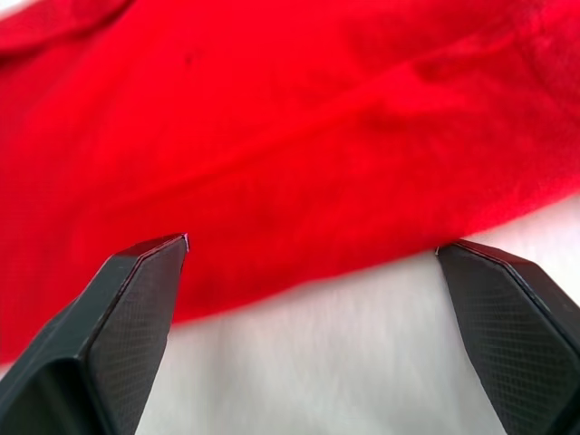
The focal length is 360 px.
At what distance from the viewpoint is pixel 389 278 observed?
0.099 m

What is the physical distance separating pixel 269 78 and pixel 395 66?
0.047m

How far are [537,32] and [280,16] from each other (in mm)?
89

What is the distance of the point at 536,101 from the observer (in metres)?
0.094

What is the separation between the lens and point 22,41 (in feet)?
0.689

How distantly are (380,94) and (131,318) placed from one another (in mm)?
92

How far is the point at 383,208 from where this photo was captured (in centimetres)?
10.1

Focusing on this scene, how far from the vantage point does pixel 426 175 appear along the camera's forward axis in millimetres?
99

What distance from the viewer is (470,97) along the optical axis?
101 mm

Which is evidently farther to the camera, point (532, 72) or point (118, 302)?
point (532, 72)

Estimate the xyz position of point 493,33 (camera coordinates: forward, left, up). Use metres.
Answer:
(0.100, -0.058, 0.052)

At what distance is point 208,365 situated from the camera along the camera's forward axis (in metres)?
0.118

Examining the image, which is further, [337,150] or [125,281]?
[337,150]

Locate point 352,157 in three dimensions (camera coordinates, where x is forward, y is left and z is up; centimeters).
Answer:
(11.1, -1.9, 1.8)

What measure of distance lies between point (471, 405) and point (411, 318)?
0.079ft

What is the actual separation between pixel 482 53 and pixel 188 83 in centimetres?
11.3

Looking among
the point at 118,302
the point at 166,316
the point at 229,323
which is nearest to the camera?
the point at 118,302

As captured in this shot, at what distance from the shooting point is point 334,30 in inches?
4.96

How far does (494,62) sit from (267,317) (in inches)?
4.00

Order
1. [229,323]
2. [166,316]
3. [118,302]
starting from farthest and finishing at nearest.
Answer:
[229,323]
[166,316]
[118,302]

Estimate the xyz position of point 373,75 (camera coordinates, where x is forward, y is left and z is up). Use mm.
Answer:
(114, -27, 45)

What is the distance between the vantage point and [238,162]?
12.8cm

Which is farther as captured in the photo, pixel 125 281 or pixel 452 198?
pixel 452 198
